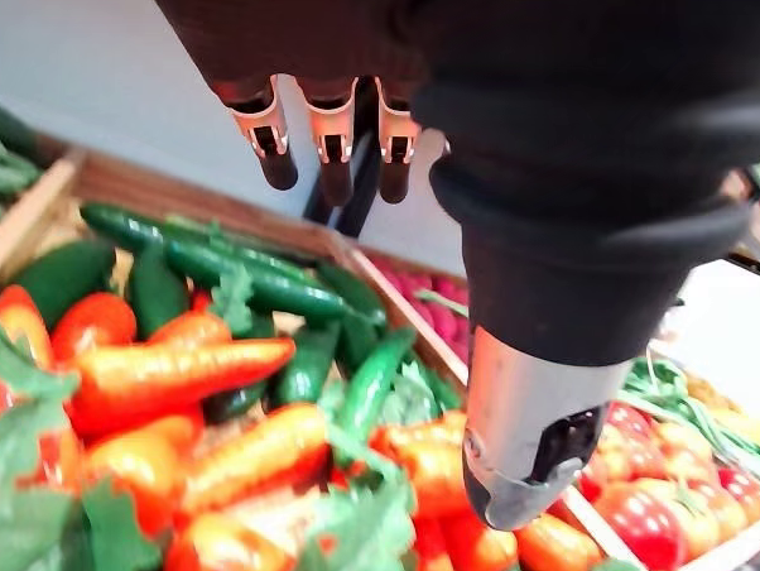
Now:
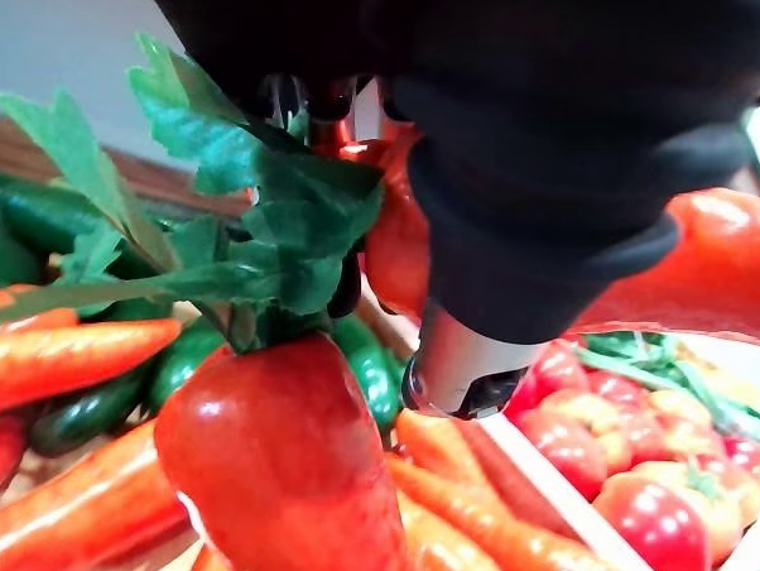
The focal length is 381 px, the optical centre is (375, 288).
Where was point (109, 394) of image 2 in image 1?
[247, 393]
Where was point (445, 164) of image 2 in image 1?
on the gripper
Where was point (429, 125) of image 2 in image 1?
on the gripper
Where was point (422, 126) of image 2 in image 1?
on the gripper
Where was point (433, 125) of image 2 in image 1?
on the gripper
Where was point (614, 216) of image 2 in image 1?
on the gripper
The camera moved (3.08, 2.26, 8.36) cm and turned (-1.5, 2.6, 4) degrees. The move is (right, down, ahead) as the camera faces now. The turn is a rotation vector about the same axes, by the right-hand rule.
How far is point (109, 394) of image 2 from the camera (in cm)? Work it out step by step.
In image 1: (247, 393)
Lens distortion: small
Without the rotation = (247, 393) rotated by (1.5, -2.6, -4) degrees = (236, 393)
Parallax in x = 236 - 109 = 127 px
Pixels from centre = 236 - 375 = -139 px
Depth = (focal length * move right - pixels from centre * move ahead) / parallax = (381 * 3.08 - (-139) * 8.36) / 127 = (1173.48 - (-1162.04)) / 127 = 2335.52 / 127 = 18.4 cm
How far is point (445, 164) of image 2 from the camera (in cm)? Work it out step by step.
In image 1: it moves with the camera, so can't triangulate
Estimated depth: about 6.6 cm
